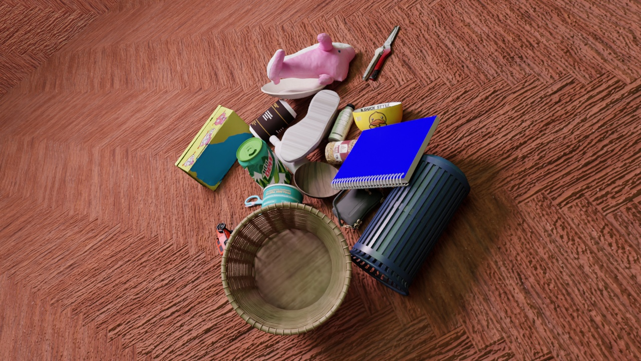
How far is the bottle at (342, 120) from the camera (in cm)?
118.0
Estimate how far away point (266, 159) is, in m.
1.121
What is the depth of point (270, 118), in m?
1.267
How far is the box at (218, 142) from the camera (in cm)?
133.1
